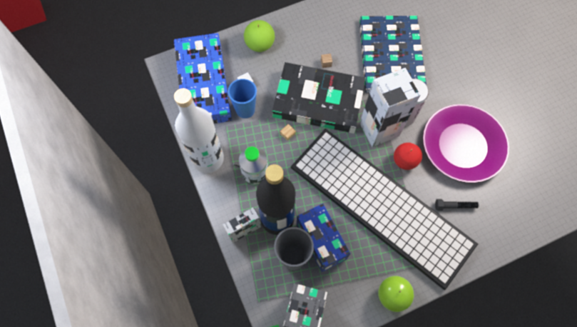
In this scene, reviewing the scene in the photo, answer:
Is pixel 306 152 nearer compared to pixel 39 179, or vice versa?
pixel 39 179

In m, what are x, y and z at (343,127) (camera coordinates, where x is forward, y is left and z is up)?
(1.163, -0.132, 0.086)

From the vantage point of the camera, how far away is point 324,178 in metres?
1.124

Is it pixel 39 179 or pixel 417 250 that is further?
pixel 417 250

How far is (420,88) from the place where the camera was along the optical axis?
1.091 m

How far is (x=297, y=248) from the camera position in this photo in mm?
1075

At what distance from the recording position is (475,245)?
3.505 ft

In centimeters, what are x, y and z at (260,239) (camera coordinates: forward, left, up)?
(108.6, 6.2, -17.0)

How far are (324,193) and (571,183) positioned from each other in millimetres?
583

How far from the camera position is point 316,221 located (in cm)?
102.9

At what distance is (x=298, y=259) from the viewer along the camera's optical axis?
1.066 m

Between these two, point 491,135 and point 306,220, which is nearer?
point 306,220

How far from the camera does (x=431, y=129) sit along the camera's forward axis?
117.1 centimetres

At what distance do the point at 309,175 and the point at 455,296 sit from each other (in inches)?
43.27

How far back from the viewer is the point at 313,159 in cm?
114.0

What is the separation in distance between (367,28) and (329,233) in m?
0.575

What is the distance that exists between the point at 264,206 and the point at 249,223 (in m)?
0.118
